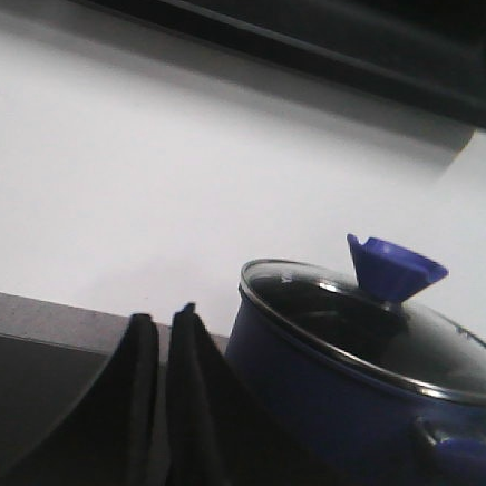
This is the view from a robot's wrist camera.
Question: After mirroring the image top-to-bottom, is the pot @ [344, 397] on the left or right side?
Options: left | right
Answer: right

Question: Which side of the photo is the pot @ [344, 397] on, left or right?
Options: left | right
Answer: right

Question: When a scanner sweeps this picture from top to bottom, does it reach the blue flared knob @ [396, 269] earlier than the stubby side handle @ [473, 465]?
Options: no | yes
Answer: yes

